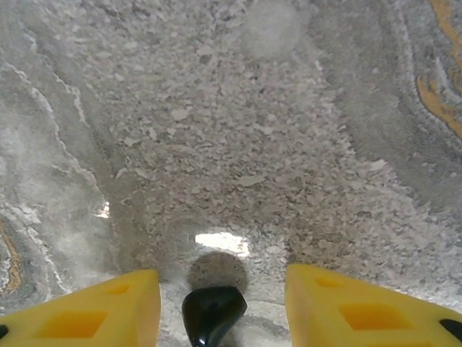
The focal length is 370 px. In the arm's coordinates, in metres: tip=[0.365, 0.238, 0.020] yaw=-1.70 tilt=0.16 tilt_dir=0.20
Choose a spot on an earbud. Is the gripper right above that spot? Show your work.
Earbud: at (212, 318)
Where the gripper would land: (223, 275)
Offset right in the image: about -0.003 m
Offset up in the image: about -0.007 m
Image right, in the arm's axes = (cos(yaw), sin(yaw)) = (cos(-1.70), sin(-1.70)) = (-0.129, -0.992)
Image up, in the arm's axes = (-sin(yaw), cos(yaw)) = (0.992, -0.129)
Move = offset right * image right + offset up * image up = -0.003 * (-0.129, -0.992) + (-0.007) * (0.992, -0.129) = (-0.007, 0.004) m
Target = tip + move = (0.365, 0.238) + (-0.007, 0.004) = (0.358, 0.242) m
Length of the move = sqrt((-0.007)^2 + 0.004^2) = 0.008 m
Lined up (within 0.02 m)? 0.008 < 0.02, so yes
